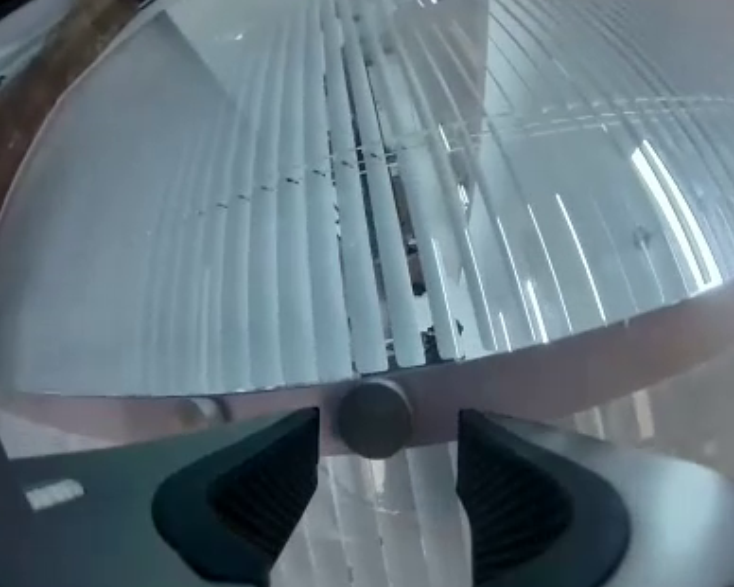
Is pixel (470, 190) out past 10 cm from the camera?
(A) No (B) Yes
(B)
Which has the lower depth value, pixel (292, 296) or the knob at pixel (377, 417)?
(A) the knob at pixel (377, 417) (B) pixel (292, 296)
(A)
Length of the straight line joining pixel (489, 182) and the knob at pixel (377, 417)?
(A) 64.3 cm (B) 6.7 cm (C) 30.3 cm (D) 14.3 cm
(D)
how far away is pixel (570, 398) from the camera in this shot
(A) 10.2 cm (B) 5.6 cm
(A)
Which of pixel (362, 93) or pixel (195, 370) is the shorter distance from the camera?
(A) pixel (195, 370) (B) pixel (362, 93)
(A)
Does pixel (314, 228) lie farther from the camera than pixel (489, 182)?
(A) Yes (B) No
(A)
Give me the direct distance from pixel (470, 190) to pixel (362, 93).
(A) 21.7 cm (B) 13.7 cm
(B)
